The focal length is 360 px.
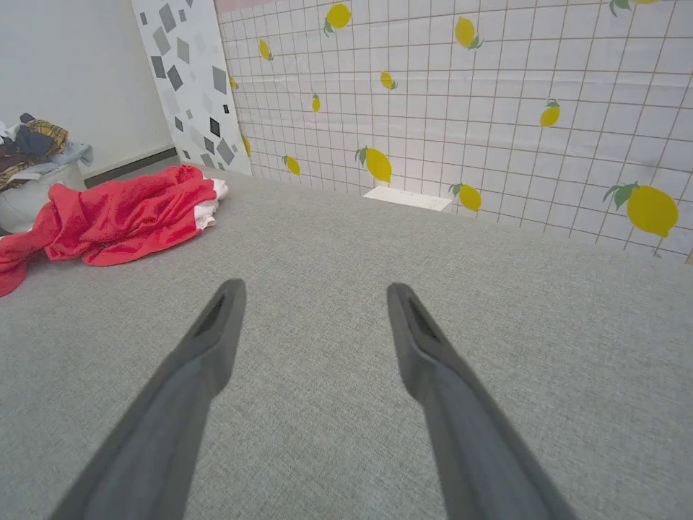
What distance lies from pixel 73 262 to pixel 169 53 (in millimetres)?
1156

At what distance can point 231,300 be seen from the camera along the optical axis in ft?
0.319

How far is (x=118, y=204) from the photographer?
35.1 cm

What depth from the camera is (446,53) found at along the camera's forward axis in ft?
2.345

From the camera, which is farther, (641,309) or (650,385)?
(641,309)

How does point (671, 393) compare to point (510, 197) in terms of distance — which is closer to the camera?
point (671, 393)

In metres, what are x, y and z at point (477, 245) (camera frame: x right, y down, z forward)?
(0.116, -0.013, 0.337)

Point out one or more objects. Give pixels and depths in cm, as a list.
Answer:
- garment (108, 217): 34.0 cm

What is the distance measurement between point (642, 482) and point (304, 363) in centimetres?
17.3

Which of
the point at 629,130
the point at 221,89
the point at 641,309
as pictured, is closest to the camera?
the point at 641,309

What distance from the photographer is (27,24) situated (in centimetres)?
119.8

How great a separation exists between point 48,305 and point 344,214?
31.3 cm

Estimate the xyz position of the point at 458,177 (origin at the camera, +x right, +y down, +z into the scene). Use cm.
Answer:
(24.5, -18.3, 82.6)

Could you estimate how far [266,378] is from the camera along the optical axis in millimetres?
223

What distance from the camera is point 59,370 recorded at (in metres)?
0.238

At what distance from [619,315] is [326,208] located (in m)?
0.283

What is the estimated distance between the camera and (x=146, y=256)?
361 mm

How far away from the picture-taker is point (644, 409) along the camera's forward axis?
0.649 feet
